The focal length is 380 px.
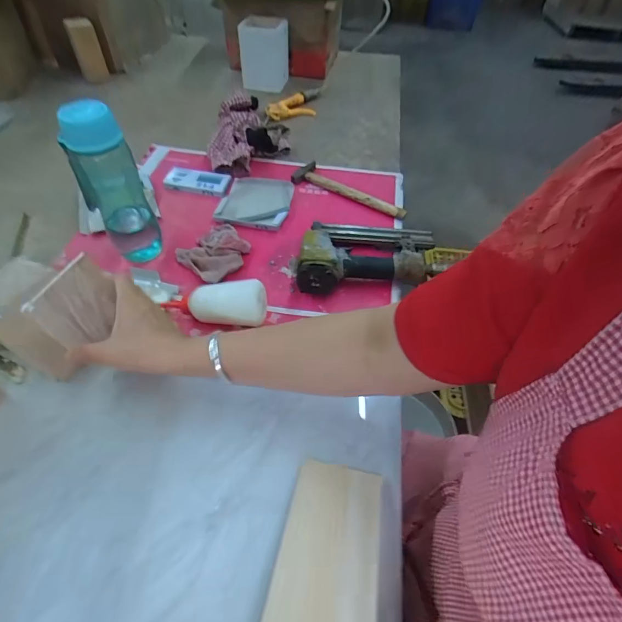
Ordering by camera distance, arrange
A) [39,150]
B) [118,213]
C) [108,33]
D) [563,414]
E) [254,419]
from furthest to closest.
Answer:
[108,33] > [39,150] > [118,213] > [254,419] > [563,414]

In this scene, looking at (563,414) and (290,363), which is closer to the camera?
(563,414)

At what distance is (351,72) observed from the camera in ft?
3.344

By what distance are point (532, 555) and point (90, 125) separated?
594 mm

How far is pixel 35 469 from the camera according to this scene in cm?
40.7

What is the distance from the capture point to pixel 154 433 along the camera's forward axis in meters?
0.435

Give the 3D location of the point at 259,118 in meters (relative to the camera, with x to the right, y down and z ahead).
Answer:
(-0.123, -0.462, 0.913)

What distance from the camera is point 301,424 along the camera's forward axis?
44.4 centimetres

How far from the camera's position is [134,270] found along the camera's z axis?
0.588 m

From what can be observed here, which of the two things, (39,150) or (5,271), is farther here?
(39,150)

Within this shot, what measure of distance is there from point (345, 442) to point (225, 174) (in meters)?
0.585

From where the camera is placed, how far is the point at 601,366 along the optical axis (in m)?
0.194

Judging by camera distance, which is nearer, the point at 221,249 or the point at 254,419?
the point at 254,419

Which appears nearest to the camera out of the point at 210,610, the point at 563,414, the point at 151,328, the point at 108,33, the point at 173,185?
the point at 563,414

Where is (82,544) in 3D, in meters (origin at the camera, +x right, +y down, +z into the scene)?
(-0.221, 0.226, 0.368)

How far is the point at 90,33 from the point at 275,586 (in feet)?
4.211

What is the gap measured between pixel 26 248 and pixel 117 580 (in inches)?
22.43

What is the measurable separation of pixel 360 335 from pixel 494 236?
0.150 metres

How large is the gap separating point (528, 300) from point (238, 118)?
83.9 cm

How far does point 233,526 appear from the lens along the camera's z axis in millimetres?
381

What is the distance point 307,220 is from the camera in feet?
2.375

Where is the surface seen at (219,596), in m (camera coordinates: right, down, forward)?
(-0.083, 0.258, 0.345)

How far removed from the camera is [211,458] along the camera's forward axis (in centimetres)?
42.4
